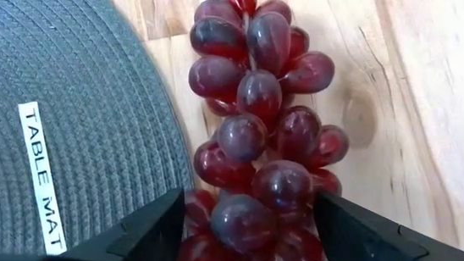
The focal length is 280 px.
Which one's closer to my fingers, the white label or the plum-like dark fruit at pixel (243,224)?
Answer: plum-like dark fruit
